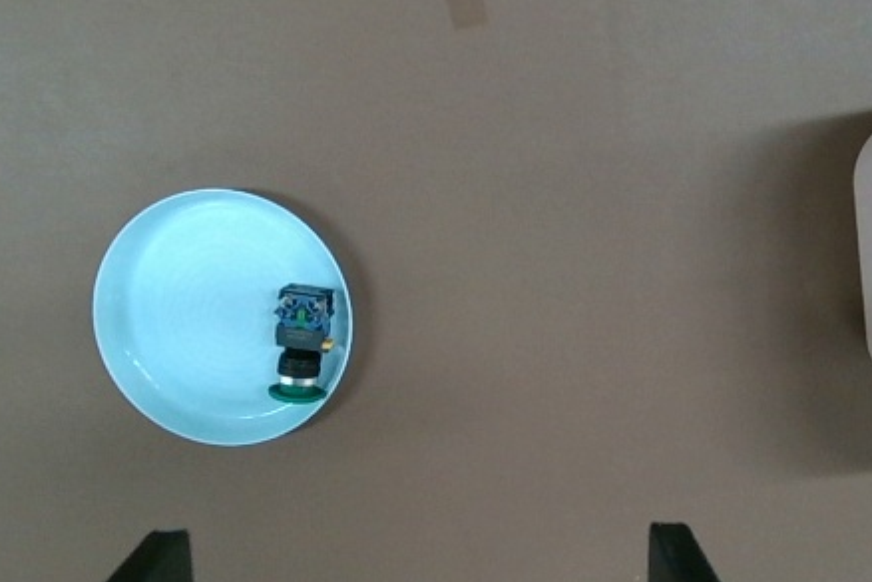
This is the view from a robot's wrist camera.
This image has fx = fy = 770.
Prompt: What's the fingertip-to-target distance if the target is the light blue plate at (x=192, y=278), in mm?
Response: 435 mm

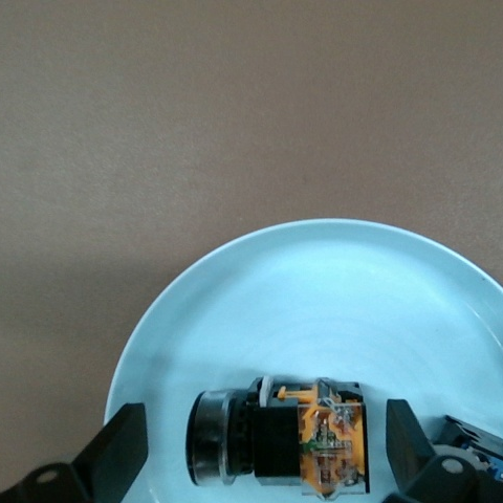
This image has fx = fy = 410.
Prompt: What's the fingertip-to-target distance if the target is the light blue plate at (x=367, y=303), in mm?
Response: 60 mm

